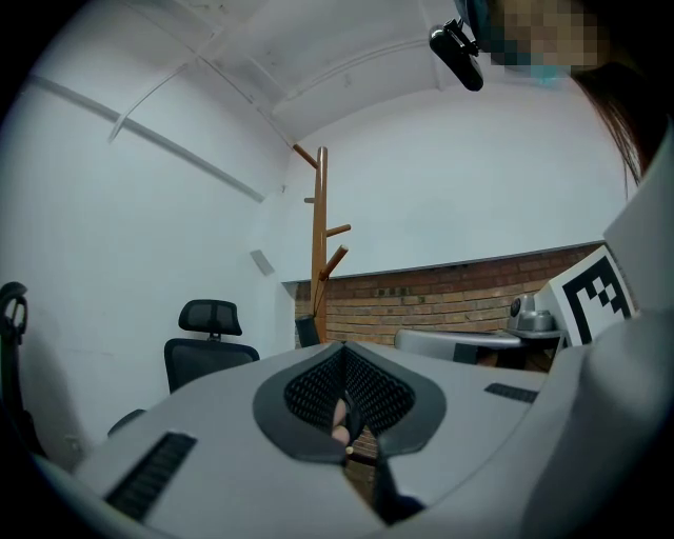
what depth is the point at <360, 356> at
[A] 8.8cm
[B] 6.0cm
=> A
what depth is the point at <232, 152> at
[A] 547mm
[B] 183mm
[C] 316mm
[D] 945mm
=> D
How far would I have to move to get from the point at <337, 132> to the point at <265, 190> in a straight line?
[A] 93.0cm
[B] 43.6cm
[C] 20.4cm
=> A
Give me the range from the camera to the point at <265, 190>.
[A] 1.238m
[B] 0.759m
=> A
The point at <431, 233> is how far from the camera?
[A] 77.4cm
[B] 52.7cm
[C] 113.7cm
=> A
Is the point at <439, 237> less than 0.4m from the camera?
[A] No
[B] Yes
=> A
